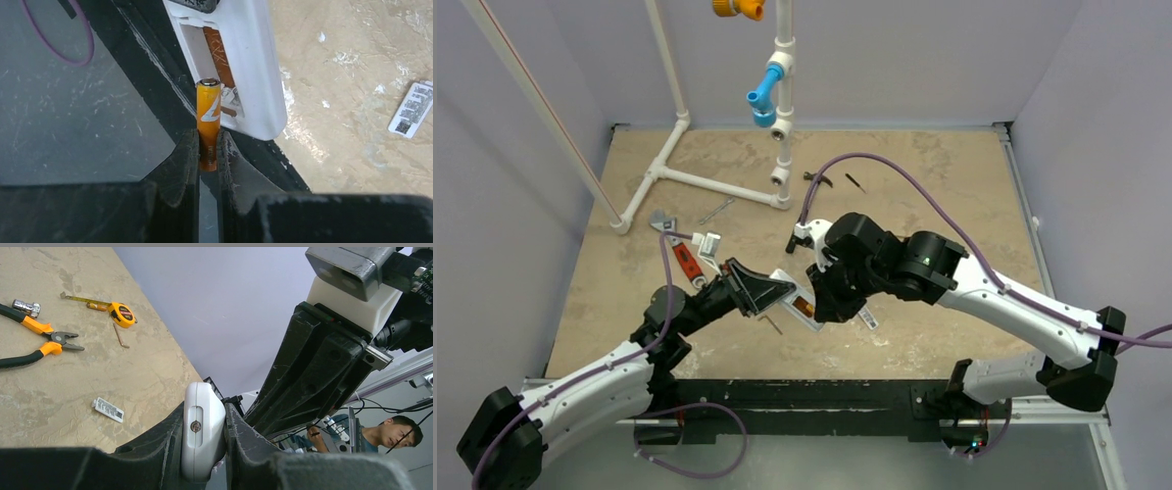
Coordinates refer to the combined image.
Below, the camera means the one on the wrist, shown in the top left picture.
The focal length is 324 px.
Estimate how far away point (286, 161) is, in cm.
36.7
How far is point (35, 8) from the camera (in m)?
0.437
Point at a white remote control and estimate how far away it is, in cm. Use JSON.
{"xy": [242, 10], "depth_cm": 11.4}
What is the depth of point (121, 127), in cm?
43.3
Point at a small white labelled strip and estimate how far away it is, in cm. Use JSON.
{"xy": [414, 109], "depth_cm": 30.7}
